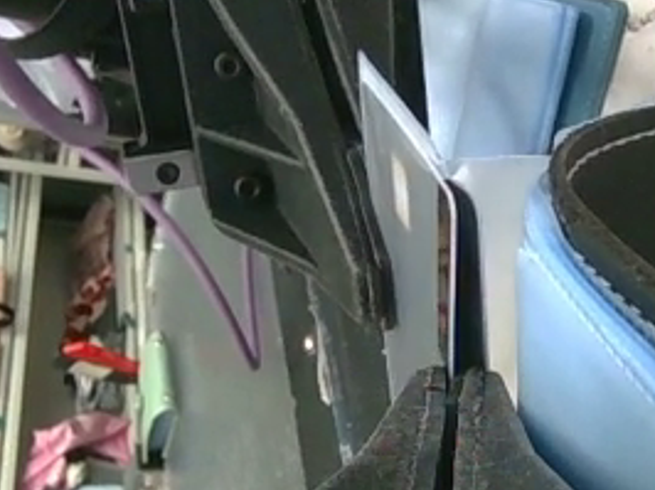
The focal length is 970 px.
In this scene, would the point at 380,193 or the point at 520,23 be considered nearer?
the point at 380,193

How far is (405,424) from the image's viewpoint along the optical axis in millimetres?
118

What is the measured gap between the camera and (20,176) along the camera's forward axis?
296.9cm

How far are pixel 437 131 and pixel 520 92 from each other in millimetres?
70

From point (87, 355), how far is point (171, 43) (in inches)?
35.86

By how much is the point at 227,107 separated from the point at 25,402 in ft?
7.785

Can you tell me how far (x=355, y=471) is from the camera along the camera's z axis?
102mm

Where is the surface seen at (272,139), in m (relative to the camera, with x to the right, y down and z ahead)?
(-0.012, -0.023, 0.221)

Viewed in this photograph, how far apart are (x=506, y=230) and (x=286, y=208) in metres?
0.096

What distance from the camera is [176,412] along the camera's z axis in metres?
0.937

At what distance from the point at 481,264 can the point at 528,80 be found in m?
0.197

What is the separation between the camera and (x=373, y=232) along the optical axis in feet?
0.611

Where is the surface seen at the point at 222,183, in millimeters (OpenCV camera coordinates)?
(-25, -15, 244)

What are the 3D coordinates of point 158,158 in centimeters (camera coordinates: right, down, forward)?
(-4.1, -2.2, 25.4)

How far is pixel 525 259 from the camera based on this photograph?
0.125 meters

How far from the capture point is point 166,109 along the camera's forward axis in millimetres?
254

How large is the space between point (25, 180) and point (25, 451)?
2.975ft

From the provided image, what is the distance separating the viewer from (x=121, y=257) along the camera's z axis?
9.818ft

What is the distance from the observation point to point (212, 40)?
23.3cm
